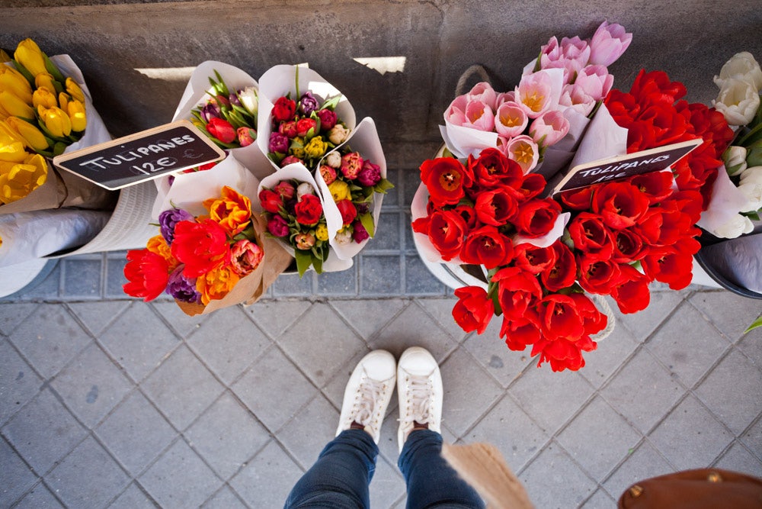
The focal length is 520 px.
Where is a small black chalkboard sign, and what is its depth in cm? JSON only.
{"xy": [142, 155], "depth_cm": 69.9}
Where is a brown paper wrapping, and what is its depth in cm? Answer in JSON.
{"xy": [253, 279], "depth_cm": 78.0}
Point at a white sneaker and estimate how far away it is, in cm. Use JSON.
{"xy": [418, 392], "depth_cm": 118.6}
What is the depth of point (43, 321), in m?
1.251
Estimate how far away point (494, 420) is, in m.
1.218
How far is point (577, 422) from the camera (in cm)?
120.8
